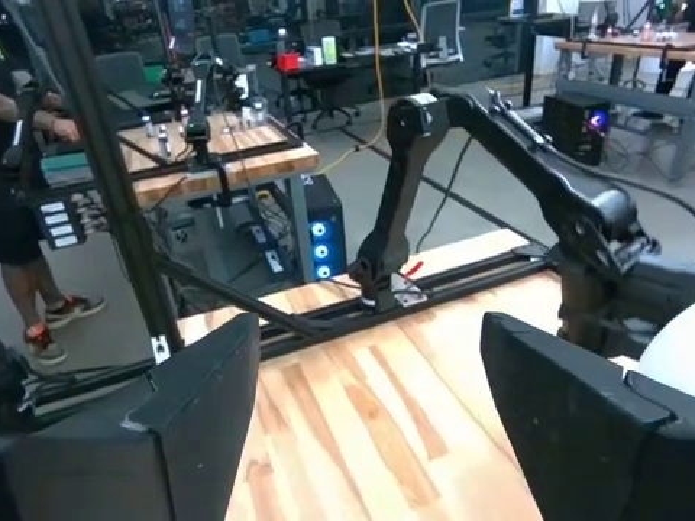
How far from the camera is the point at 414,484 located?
1.887 feet

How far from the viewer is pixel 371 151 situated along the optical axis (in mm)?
4448

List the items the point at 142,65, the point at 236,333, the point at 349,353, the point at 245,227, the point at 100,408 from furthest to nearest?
1. the point at 142,65
2. the point at 245,227
3. the point at 349,353
4. the point at 236,333
5. the point at 100,408

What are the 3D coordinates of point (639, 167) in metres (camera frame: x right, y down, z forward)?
(2.111, -0.677, 3.430)

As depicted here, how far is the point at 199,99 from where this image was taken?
1.726 m

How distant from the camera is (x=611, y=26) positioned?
3.164m

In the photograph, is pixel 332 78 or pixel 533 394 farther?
pixel 332 78

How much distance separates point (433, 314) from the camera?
863 millimetres

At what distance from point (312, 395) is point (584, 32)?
11.512ft

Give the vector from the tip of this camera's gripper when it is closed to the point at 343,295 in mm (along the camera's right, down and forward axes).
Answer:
(-16, 52, 820)

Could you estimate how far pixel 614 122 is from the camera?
11.631ft

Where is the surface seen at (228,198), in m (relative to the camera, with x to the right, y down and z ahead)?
(-0.425, -0.219, 1.667)

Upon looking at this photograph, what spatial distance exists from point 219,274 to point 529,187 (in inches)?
75.01

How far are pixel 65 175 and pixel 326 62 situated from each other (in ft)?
9.699

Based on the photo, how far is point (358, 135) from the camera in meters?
4.853

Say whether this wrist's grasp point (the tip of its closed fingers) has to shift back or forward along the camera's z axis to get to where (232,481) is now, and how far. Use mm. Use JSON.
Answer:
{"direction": "back", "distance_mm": 22}

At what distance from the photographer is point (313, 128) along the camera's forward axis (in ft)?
17.101

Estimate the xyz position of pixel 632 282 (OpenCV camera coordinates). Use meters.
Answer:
(0.280, 0.022, 0.468)

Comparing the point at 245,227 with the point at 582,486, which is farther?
the point at 245,227

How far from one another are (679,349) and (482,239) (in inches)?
31.76

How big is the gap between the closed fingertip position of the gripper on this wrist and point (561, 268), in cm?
46.7

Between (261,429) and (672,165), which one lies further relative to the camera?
(672,165)

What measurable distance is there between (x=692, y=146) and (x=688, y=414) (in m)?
3.806

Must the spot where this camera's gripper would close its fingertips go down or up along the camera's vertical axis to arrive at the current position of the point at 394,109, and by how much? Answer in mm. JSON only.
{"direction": "up", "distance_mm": 209}

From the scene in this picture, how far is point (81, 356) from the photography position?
2115 mm

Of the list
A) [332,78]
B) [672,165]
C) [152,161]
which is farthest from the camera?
[332,78]

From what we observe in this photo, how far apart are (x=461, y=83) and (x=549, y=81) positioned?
119.2 centimetres
